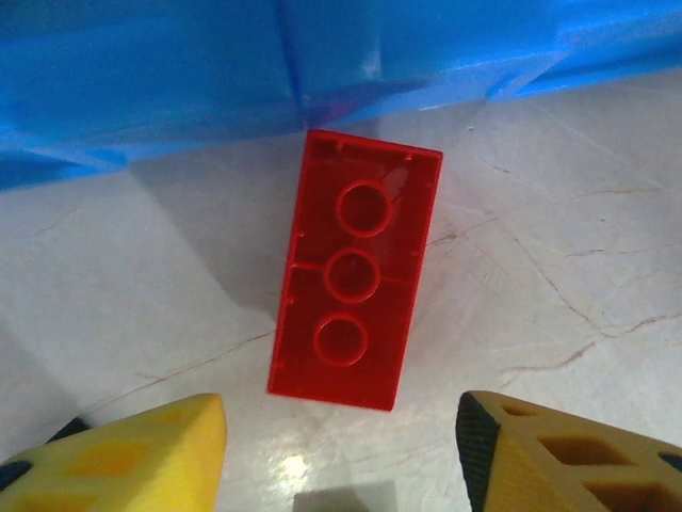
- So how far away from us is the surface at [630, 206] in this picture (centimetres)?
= 12.2
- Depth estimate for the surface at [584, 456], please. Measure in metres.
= 0.071
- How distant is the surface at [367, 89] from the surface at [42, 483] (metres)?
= 0.075
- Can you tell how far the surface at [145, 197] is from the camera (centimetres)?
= 11.7
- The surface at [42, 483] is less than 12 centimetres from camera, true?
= Yes
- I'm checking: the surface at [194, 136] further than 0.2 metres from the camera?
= No
